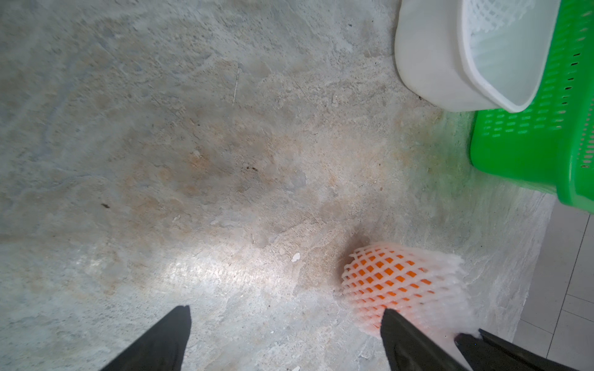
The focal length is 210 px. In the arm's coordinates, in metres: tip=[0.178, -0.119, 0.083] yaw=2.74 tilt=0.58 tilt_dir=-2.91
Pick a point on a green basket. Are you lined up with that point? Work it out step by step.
Green basket: at (533, 147)
Going straight down, the gripper lands at: (244, 253)
Error right in the image ≈ 0.302 m
Error up in the image ≈ 0.079 m
Image right, in the arm's axes = (cos(yaw), sin(yaw)) = (cos(2.74), sin(2.74)) = (-0.920, 0.391)
Image up, in the arm's axes = (-sin(yaw), cos(yaw)) = (-0.391, -0.920)
Move = error right × image right + error up × image up = 0.302 × (-0.920, 0.391) + 0.079 × (-0.391, -0.920) = (-0.309, 0.045) m
New position = tip + move = (0.178, -0.119) + (-0.309, 0.045) = (-0.131, -0.074) m
Length of the move = √((-0.309)² + 0.045²) = 0.312 m
Lined up (within 0.02 m)? 0.312 ≥ 0.02, so no
